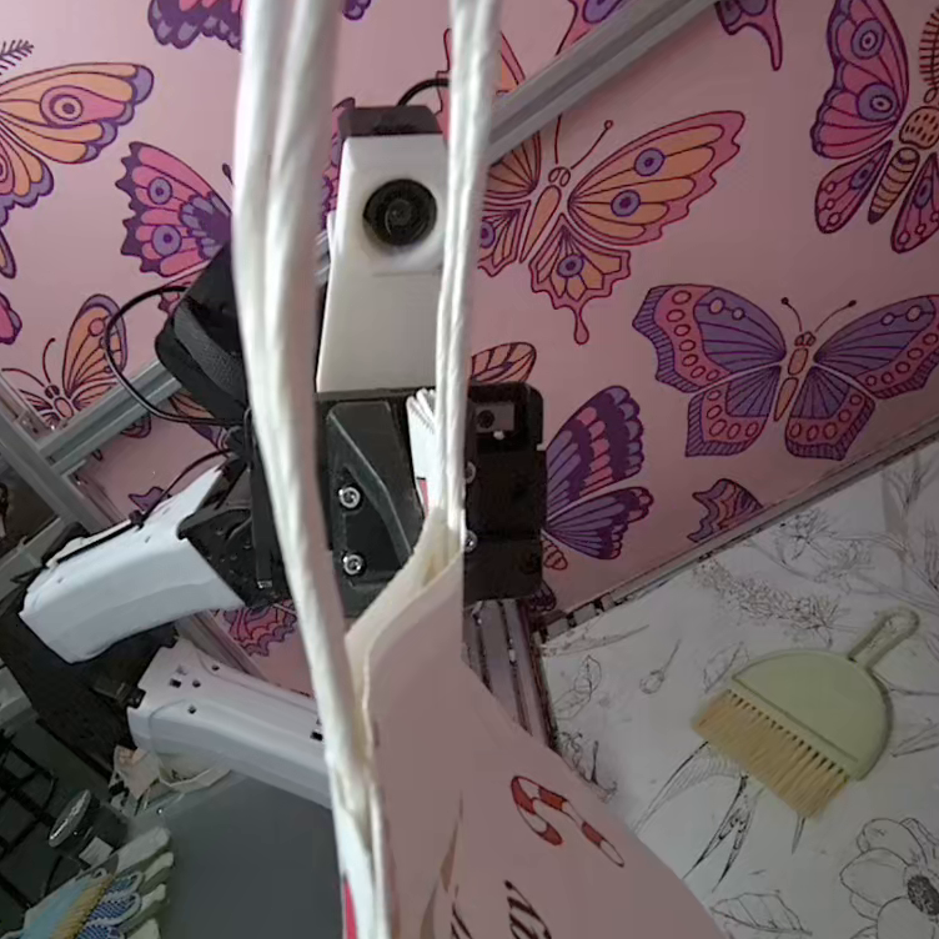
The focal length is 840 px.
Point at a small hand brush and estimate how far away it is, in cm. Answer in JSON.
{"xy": [796, 718], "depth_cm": 59.1}
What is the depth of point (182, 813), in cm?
95.8
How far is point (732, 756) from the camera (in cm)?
60.3
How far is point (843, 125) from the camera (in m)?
0.657
